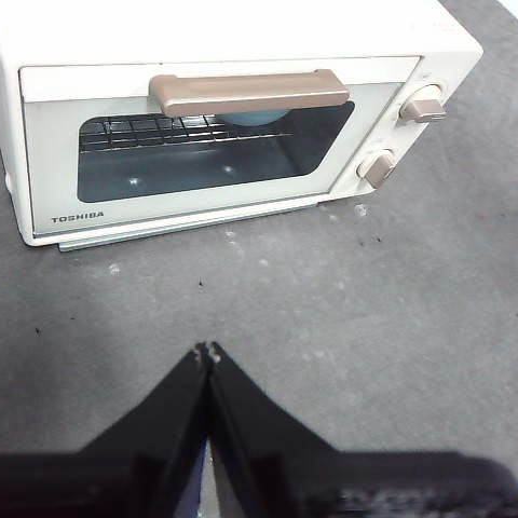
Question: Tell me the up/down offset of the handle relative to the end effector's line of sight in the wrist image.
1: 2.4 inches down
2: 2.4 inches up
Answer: 2

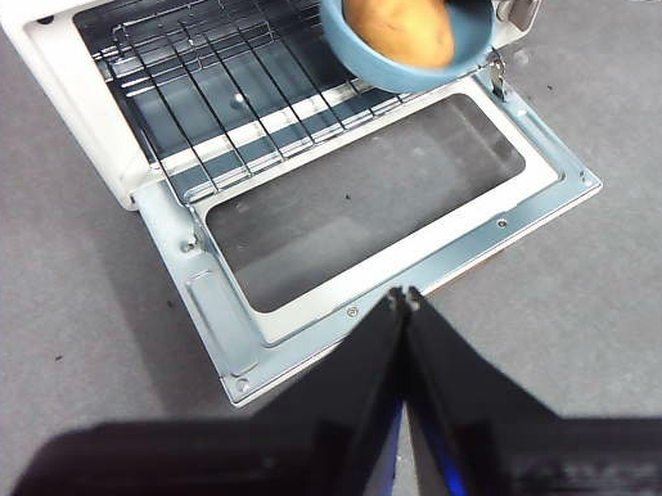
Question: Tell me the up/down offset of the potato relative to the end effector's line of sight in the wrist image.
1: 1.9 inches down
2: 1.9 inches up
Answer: 2

